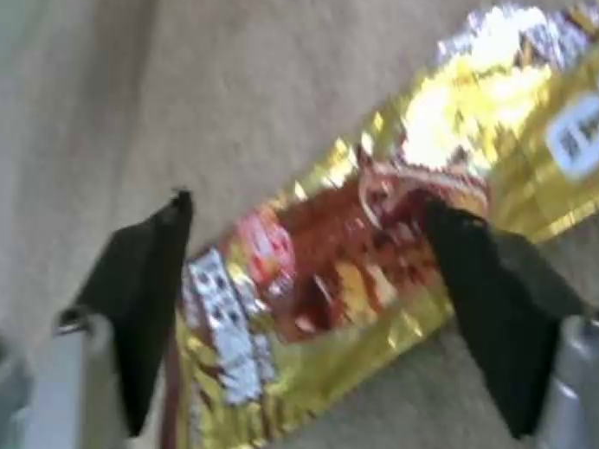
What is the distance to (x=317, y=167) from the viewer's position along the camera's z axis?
7.03 inches

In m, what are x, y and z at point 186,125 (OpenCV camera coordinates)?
(-0.066, -0.043, 0.241)

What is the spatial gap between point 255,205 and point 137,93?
0.405 feet

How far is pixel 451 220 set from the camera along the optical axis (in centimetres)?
11.2

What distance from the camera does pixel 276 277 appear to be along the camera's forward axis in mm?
178

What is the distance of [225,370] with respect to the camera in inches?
7.16

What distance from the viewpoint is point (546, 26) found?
5.56 inches

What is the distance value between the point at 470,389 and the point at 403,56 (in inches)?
4.00

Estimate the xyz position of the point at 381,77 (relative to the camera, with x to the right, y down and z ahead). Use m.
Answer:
(0.035, -0.047, 0.183)

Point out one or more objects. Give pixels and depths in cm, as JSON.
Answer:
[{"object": "wrapper", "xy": [379, 258], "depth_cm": 15.7}]

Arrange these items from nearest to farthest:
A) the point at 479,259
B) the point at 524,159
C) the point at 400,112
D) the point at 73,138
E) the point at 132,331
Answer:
the point at 132,331
the point at 479,259
the point at 524,159
the point at 400,112
the point at 73,138

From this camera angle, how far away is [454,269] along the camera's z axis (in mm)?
110

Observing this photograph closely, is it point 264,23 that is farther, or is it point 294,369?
point 264,23

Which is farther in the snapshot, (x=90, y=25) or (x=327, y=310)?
(x=90, y=25)

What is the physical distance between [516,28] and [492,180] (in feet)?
0.135

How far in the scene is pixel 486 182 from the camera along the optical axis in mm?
141

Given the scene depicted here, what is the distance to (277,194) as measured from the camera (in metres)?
0.197

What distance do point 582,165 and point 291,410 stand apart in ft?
0.376
